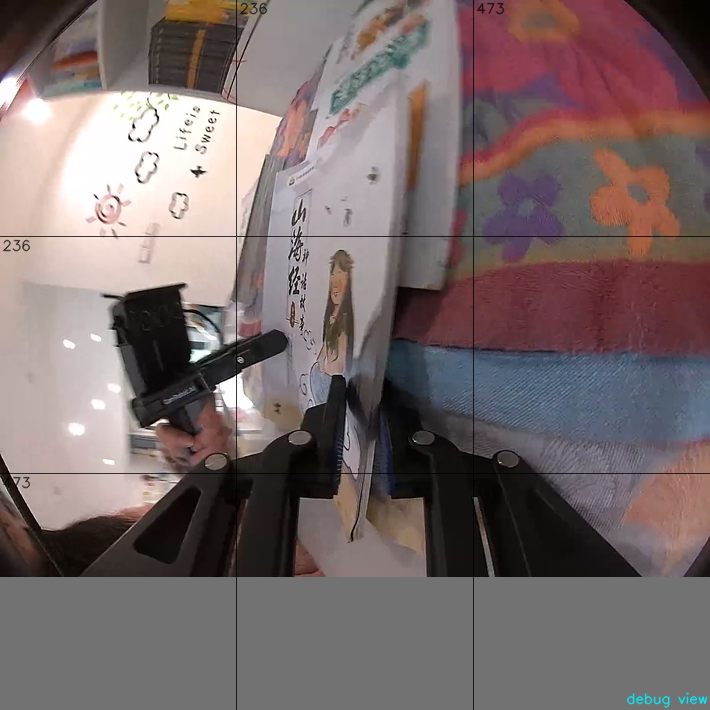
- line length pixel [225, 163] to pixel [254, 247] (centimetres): 164.1
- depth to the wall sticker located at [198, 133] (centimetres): 133.7
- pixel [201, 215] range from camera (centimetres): 142.0
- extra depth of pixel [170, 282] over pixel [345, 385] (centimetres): 122.8
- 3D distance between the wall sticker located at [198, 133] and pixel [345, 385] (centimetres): 207.5
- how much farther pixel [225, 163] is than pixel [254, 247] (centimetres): 113.5
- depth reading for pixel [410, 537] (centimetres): 9.3
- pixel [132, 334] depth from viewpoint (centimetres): 17.2
